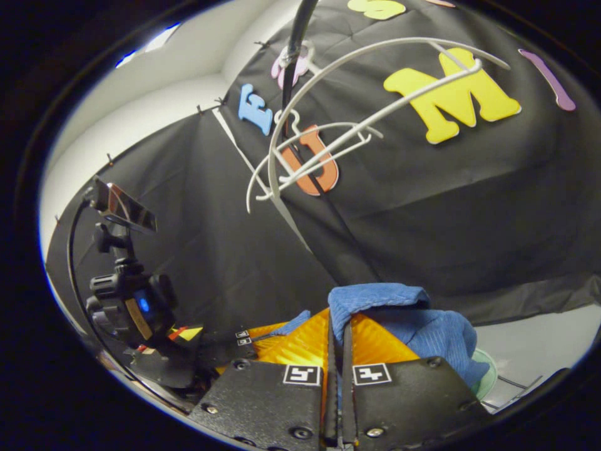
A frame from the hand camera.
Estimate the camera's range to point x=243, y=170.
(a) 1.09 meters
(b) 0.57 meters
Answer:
(a)
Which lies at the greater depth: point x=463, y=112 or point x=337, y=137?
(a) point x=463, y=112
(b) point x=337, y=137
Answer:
(b)
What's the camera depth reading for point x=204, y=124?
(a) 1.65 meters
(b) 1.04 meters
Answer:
(b)
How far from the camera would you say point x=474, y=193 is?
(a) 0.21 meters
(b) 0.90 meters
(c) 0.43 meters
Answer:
(c)
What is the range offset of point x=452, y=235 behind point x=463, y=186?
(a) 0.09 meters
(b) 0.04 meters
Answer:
(a)
